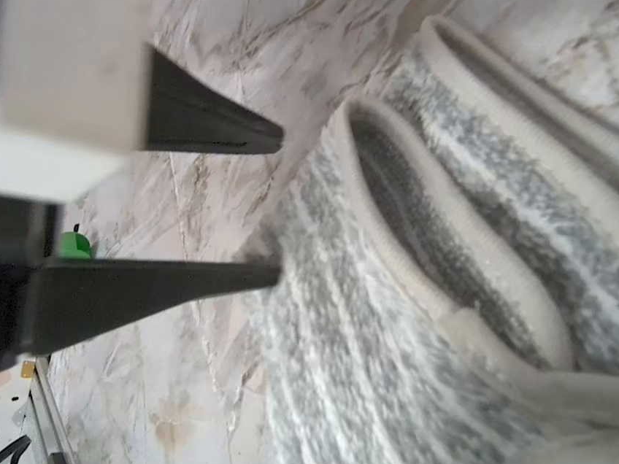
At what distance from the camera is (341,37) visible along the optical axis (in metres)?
0.21

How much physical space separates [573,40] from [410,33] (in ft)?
0.21

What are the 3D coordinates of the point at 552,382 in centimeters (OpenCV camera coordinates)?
(5.0, 2.9, 10.0)

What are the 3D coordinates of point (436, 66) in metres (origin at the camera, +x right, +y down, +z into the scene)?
(0.037, -0.044, 0.138)

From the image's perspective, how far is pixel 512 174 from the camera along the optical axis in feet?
0.39

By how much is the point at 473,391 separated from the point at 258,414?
0.13 meters

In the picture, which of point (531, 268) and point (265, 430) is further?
point (265, 430)

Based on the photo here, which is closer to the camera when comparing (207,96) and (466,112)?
(466,112)

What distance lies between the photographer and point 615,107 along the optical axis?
0.12 meters

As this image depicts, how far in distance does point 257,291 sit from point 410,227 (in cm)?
6.4

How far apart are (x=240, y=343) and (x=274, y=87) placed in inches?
4.82

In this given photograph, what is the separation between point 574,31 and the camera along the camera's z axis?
0.416 feet

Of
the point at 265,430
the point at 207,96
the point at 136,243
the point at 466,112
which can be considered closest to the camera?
the point at 466,112

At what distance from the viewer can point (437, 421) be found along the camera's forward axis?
118 mm

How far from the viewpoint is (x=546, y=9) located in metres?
0.14

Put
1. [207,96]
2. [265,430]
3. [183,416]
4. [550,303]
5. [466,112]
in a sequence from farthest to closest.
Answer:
[183,416]
[265,430]
[207,96]
[466,112]
[550,303]

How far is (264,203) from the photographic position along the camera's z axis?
0.24 meters

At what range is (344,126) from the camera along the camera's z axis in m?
0.15

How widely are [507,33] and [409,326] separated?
3.41 inches

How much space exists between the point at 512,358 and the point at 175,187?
0.28m

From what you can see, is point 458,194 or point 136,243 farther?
point 136,243

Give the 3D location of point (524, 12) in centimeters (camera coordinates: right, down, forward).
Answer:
(6.3, -6.0, 14.0)

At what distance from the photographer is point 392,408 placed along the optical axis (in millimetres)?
128
